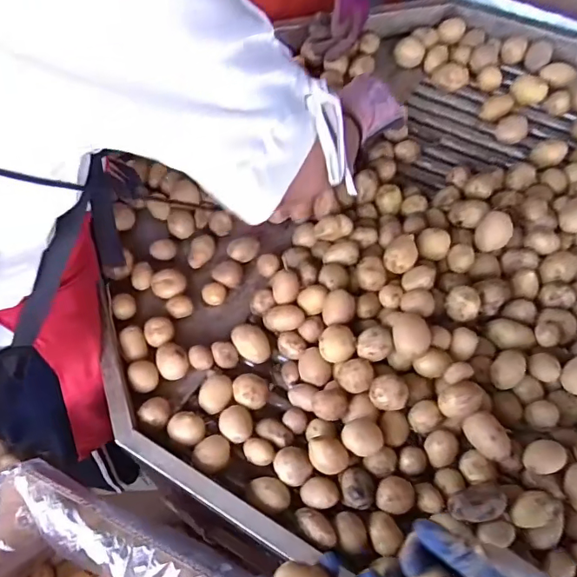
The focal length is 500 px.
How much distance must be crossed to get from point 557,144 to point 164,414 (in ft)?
2.129

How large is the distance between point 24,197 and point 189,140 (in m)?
0.146

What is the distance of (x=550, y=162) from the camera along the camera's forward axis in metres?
0.792

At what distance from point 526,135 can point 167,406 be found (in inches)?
25.62

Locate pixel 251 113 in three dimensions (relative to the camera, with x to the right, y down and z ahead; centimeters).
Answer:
(-3.7, -14.0, 45.9)

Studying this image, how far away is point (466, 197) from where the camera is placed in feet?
2.549

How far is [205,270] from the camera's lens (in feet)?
2.437

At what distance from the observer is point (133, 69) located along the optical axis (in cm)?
39.8

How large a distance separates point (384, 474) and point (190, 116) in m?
0.429

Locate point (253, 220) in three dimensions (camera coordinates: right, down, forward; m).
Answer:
(-0.038, -0.059, 0.499)

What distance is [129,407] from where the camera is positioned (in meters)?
0.591

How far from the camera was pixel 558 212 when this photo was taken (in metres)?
0.741

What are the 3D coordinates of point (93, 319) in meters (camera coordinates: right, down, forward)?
(-0.253, 0.041, 0.617)

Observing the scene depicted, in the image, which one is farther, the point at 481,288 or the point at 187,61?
the point at 481,288

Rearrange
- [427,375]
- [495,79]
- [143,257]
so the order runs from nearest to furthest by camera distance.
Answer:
[427,375]
[143,257]
[495,79]

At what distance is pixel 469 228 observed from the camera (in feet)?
2.377

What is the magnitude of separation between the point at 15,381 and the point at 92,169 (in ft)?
0.792

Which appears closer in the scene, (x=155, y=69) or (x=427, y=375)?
(x=155, y=69)

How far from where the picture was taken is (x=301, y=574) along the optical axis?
1.285ft

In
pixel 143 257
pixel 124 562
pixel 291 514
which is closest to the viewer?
pixel 124 562

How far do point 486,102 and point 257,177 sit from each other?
0.541 m

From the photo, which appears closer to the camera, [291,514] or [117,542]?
[117,542]

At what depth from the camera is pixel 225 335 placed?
2.311ft
